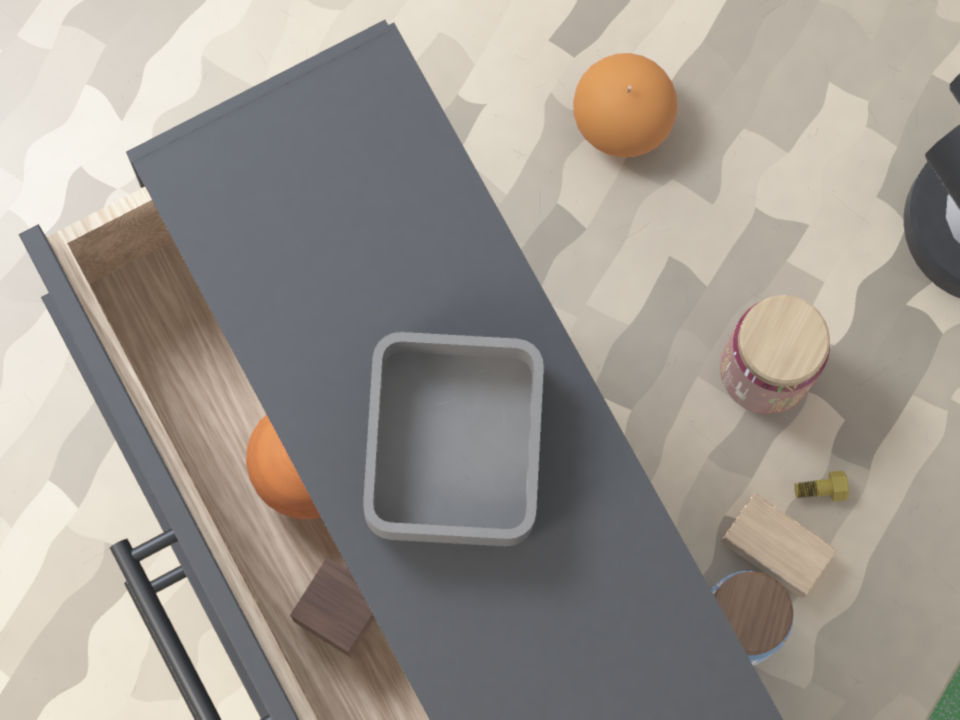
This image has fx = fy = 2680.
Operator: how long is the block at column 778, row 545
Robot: 0.07 m.
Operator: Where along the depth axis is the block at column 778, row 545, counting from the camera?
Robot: 1.88 m.
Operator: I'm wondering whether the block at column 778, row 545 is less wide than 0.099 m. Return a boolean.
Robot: True
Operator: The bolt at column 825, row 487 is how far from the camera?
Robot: 1.90 m.
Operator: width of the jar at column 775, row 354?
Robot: 0.06 m.
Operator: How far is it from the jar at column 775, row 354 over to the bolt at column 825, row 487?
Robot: 0.13 m.
